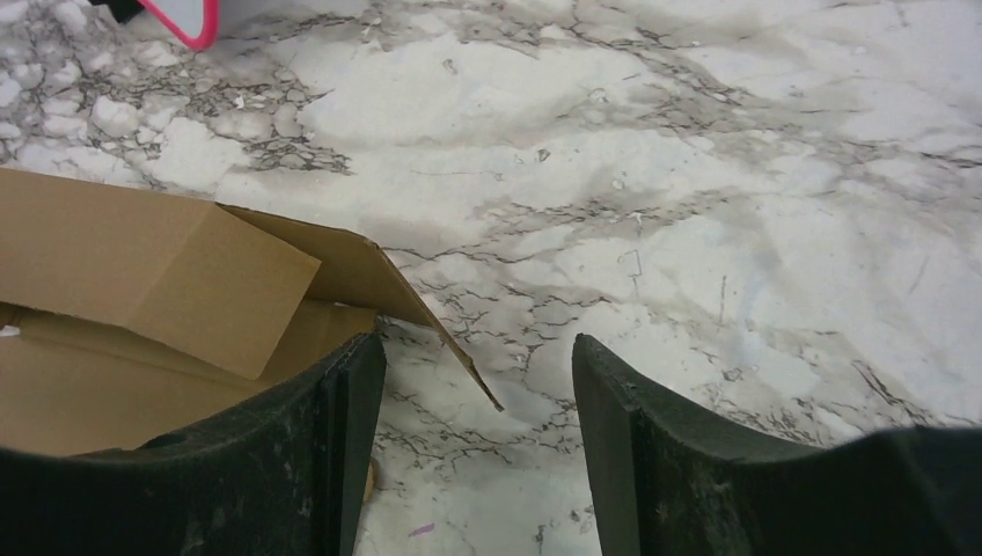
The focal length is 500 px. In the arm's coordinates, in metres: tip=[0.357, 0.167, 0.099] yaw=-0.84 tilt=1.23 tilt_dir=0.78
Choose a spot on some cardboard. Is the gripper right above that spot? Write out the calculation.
Cardboard: at (178, 298)
Going straight down, the gripper lands at: (507, 386)
Gap right in the picture ~ -0.086 m
Gap up in the picture ~ 0.013 m
Picture right, in the arm's axes = (cos(yaw), sin(yaw)) = (cos(-0.84), sin(-0.84)) = (0.667, -0.745)
Picture up, in the arm's axes = (-sin(yaw), cos(yaw)) = (0.745, 0.667)
Move = gap right * picture right + gap up * picture up = -0.086 * (0.667, -0.745) + 0.013 * (0.745, 0.667) = (-0.048, 0.073) m
Goal = tip + move = (0.357, 0.167) + (-0.048, 0.073) = (0.309, 0.240) m
Distance to move = sqrt((-0.048)**2 + 0.073**2) = 0.087 m
Lined up (within 0.02 m)? 0.087 >= 0.02, so no
